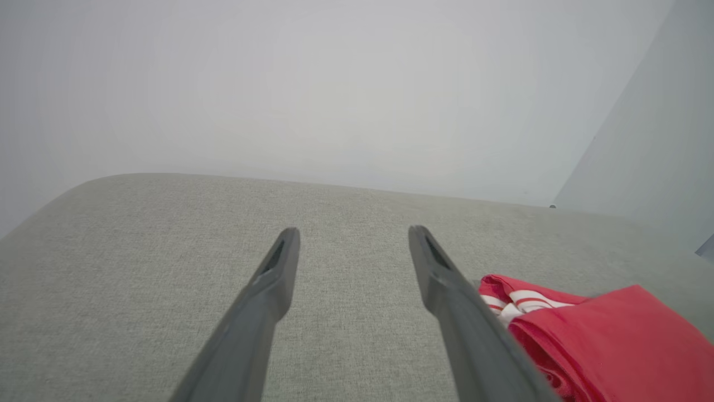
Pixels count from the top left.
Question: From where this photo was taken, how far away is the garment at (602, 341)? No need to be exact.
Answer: 20 cm

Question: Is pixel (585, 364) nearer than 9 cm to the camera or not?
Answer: Nope

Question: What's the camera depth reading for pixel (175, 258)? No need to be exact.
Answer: 25 cm

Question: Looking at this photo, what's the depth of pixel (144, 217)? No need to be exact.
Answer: 29 cm

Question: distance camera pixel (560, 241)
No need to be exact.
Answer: 35 cm

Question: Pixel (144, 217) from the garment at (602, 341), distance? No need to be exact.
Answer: 44 cm

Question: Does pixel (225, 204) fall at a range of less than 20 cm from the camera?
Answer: Nope

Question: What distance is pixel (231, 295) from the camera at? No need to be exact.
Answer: 22 cm

